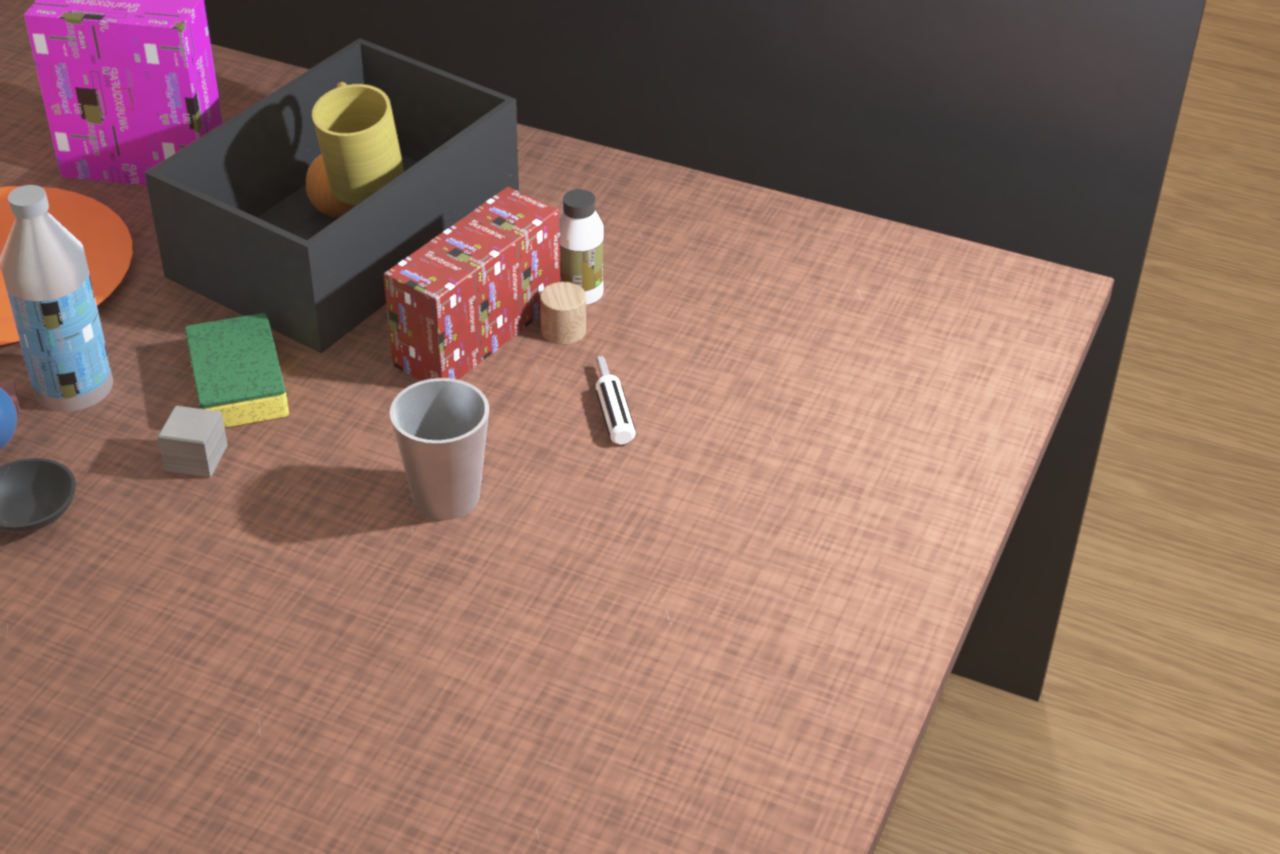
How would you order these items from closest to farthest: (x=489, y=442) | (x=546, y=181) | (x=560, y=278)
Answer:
1. (x=489, y=442)
2. (x=560, y=278)
3. (x=546, y=181)

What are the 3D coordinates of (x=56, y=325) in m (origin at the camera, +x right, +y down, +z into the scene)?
(-0.495, -0.086, 1.591)

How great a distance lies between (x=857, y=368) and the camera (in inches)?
67.44

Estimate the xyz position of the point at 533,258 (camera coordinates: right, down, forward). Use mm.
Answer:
(-97, -154, 1711)

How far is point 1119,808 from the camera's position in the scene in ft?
7.54

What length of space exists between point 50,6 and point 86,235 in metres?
0.22

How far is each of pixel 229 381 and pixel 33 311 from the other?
17.3cm

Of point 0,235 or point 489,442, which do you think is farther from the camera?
point 0,235

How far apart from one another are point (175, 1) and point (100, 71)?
101 mm

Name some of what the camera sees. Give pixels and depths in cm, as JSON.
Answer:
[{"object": "cylinder", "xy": [563, 313], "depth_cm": 170.9}, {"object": "box", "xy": [123, 82], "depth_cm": 183.7}]

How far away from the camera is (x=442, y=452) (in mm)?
1493

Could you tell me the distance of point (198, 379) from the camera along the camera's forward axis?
1.64 metres

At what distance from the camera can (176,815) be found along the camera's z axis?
1.33 meters

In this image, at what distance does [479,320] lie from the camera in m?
1.68

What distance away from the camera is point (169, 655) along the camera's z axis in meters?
1.44

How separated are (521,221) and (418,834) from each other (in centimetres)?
60.7

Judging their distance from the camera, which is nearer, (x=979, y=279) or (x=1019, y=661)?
(x=979, y=279)

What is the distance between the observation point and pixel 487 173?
1.83 meters
